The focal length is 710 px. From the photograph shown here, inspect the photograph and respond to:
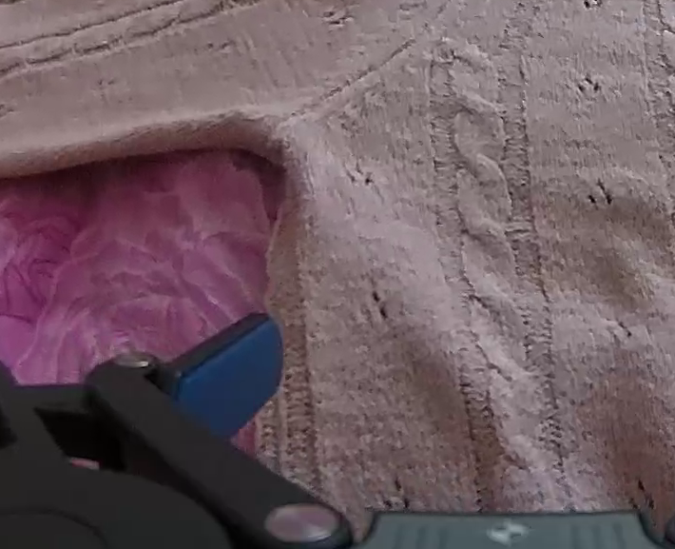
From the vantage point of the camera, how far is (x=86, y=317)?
22.6 cm

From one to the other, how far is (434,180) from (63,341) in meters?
0.134

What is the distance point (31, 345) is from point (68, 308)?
19 millimetres

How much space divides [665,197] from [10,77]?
264 millimetres

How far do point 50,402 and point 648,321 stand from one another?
0.513ft

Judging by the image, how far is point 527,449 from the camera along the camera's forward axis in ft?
0.573

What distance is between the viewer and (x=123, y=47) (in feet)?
0.913

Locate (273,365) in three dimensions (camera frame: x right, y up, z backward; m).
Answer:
(-0.013, -0.018, -0.139)

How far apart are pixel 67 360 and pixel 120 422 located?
14.5 cm

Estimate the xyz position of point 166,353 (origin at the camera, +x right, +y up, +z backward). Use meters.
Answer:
(-0.052, -0.025, -0.211)

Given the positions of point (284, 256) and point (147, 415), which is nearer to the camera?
point (147, 415)

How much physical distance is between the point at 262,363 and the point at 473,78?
14.8 centimetres

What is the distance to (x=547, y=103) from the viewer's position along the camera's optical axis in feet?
0.751

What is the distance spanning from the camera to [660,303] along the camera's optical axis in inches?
7.37

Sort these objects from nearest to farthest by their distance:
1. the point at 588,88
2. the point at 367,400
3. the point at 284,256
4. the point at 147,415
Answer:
1. the point at 147,415
2. the point at 367,400
3. the point at 284,256
4. the point at 588,88

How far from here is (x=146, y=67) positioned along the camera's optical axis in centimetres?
26.8

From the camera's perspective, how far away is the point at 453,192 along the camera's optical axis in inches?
8.58

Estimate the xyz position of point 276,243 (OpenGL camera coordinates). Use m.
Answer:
(-0.018, 0.009, -0.211)

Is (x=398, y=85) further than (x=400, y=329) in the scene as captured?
Yes

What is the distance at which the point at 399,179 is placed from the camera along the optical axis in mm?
221

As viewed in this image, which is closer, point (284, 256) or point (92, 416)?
point (92, 416)

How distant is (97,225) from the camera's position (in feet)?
0.800

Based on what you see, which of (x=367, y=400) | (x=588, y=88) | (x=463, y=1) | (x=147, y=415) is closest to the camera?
(x=147, y=415)
